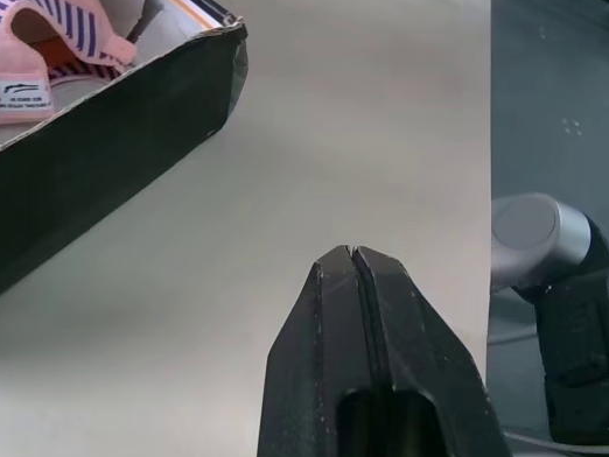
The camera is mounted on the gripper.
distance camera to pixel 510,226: 0.406 m.
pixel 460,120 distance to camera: 0.279 m.
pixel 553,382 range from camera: 0.352 m.
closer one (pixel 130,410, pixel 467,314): Pixel 130,410.
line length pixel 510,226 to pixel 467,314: 0.222 m.
